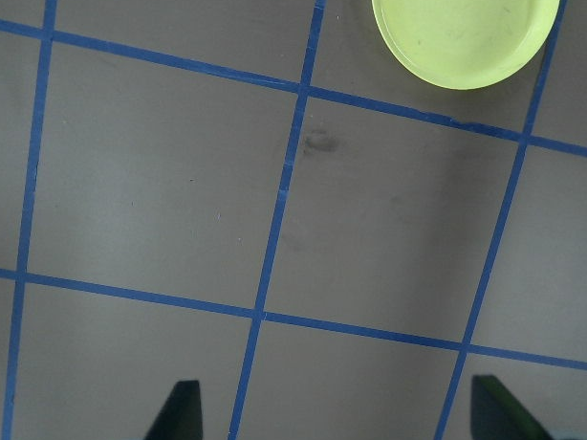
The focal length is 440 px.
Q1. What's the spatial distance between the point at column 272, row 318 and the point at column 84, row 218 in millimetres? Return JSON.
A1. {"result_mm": 218}

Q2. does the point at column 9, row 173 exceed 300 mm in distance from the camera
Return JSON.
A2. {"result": true}

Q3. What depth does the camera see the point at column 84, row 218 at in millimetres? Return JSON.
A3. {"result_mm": 447}

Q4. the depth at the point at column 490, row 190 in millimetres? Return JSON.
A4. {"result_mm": 467}

